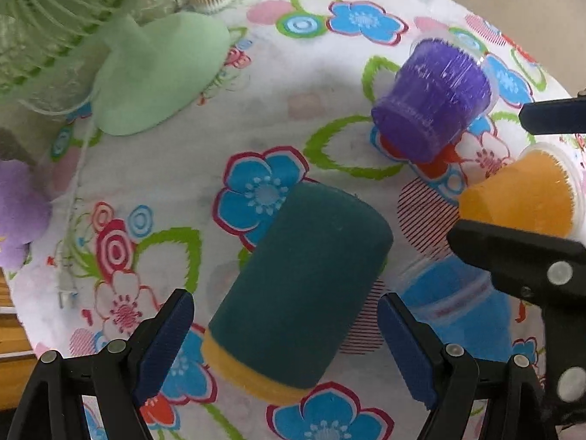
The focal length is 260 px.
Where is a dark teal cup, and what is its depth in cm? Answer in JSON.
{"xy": [302, 286], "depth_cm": 11.8}
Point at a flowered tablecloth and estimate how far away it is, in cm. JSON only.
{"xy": [314, 62], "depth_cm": 20.8}
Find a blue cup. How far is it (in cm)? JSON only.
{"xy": [457, 308], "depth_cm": 15.0}
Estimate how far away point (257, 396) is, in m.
0.106
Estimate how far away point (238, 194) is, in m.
0.189
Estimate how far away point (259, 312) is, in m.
0.116
